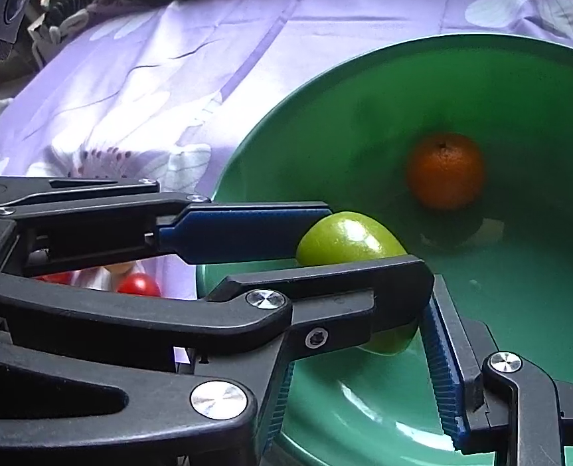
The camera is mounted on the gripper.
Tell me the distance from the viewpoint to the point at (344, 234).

0.116 m.

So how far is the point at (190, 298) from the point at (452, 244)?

Around 0.137 m.

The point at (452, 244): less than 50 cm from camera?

yes

